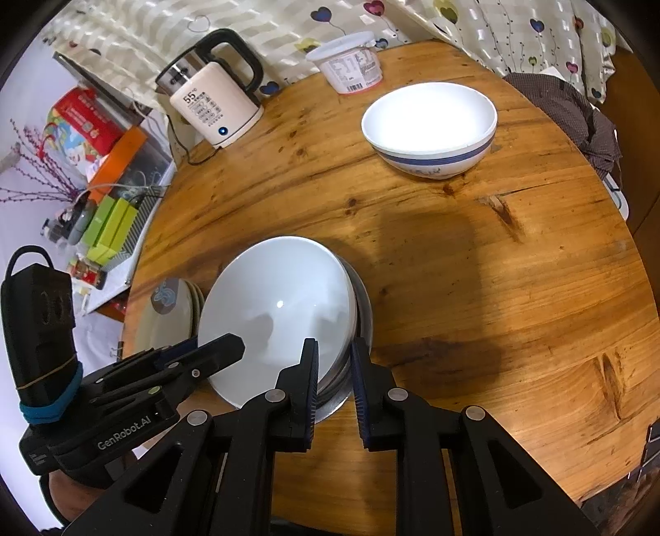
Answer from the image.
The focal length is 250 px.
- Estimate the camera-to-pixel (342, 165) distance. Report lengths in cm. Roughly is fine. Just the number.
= 26
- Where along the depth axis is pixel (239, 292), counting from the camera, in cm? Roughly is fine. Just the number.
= 18
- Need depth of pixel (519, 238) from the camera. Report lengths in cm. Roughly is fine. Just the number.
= 15
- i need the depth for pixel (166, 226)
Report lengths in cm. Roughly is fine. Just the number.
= 44
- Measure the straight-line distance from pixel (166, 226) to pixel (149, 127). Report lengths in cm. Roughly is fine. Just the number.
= 49
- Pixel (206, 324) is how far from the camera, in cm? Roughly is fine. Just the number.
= 17
